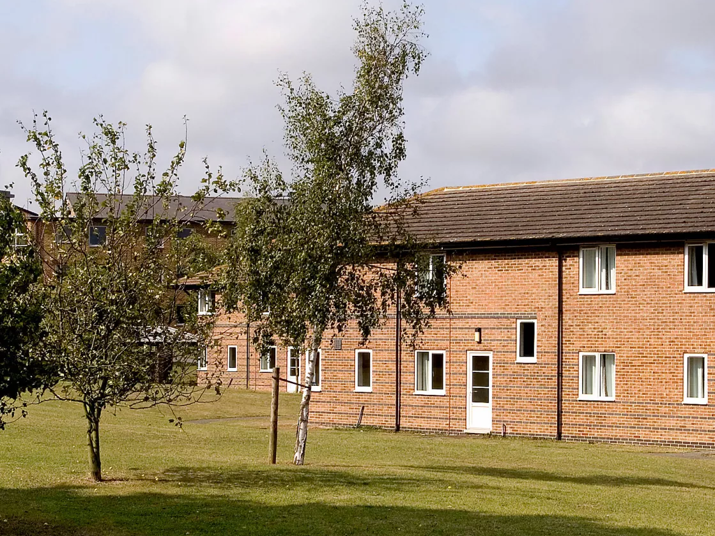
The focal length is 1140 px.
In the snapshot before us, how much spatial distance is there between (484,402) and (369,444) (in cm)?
667

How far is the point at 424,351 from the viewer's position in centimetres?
3746

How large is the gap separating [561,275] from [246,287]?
52.3 feet

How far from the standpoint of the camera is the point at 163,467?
21604 mm

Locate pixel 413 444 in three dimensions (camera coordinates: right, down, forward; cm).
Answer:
(158, 497, 3192)

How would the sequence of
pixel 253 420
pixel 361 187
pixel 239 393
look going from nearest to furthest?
pixel 361 187, pixel 253 420, pixel 239 393

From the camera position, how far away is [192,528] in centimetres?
1506

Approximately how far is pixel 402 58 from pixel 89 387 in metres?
9.03

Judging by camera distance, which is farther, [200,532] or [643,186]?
[643,186]

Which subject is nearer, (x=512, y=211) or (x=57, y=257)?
(x=57, y=257)

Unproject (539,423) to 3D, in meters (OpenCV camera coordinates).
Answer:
(5.71, 4.89, 35.47)

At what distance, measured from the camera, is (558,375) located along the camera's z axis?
35.4 metres

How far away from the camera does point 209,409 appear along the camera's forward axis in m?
44.6

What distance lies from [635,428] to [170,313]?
1945cm

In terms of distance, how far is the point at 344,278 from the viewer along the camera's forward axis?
22.2 metres

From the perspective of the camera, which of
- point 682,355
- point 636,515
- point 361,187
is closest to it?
point 636,515

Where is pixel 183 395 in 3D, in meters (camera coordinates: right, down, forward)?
(-2.99, 2.18, 19.49)

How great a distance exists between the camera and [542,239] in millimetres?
35285

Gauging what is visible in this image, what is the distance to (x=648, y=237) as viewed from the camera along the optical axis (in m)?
33.8

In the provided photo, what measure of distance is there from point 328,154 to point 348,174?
0.59 m

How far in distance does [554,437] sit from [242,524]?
21.2 meters

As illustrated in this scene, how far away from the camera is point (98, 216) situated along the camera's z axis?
65.4 feet

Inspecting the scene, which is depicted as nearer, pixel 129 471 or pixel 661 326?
pixel 129 471
